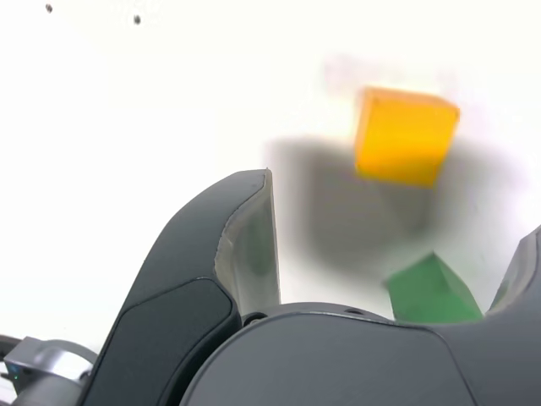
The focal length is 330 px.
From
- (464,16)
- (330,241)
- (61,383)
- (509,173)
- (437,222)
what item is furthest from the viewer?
(61,383)

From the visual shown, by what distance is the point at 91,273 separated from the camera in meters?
0.299

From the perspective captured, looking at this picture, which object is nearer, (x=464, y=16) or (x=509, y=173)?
(x=464, y=16)

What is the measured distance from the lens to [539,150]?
0.185 metres

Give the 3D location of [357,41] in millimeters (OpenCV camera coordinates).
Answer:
(49, -88, 178)

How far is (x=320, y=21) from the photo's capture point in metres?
0.177

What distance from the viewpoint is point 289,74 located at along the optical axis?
0.630 ft

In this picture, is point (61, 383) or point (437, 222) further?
point (61, 383)

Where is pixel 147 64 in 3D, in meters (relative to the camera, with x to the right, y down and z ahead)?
(-0.075, -0.087, 0.205)

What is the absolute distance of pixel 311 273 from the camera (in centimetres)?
25.4

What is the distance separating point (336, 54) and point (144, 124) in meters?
0.132

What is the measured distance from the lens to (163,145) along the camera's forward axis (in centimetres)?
22.8

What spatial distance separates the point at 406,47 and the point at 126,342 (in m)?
0.187

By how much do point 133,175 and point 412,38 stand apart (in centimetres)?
20.1

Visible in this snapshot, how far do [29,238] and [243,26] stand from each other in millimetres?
264

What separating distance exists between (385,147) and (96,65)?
7.32 inches

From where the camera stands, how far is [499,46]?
167 mm

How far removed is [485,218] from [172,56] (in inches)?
8.68

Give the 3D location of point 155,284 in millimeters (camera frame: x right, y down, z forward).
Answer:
(-25, 18, 75)

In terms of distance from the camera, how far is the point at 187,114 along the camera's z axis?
0.704 feet

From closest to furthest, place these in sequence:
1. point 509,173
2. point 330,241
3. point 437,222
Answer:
point 509,173 → point 437,222 → point 330,241

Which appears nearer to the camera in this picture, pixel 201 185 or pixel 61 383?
pixel 201 185

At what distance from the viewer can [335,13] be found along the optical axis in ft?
0.571
